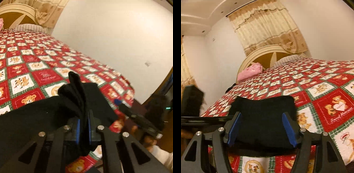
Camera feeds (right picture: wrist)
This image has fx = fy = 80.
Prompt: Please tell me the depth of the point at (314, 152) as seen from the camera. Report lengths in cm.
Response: around 7.3 centimeters

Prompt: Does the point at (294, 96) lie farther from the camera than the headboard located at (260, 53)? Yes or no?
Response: no

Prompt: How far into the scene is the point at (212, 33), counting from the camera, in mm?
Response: around 1810 millimeters

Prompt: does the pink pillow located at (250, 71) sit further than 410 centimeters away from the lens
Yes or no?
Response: no

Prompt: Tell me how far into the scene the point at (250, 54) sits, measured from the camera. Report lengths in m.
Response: around 1.912 meters

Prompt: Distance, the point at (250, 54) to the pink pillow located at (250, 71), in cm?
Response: around 56.9 centimeters

